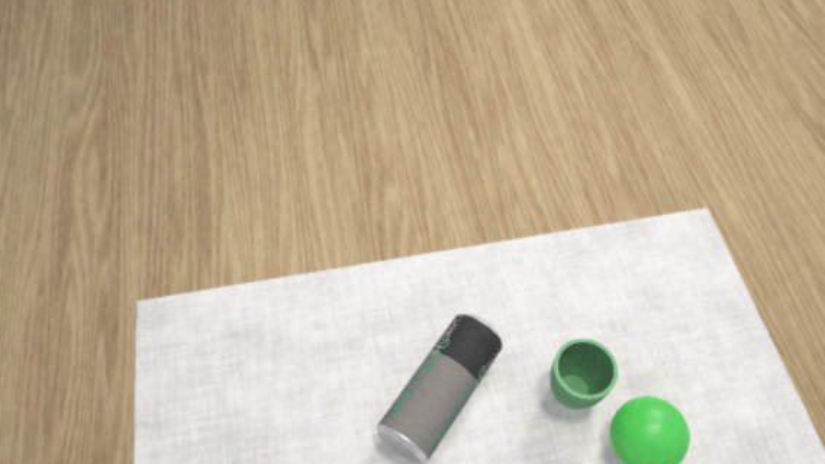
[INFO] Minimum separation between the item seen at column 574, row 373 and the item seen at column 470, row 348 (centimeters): 4.8 centimetres
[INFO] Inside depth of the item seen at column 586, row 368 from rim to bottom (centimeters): 5.7 centimetres
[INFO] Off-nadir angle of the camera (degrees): 33°
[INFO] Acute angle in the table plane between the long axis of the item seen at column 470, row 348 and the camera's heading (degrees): 35°
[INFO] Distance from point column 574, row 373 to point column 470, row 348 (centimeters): 11.2 centimetres
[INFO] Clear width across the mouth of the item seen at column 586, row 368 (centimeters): 4.9 centimetres
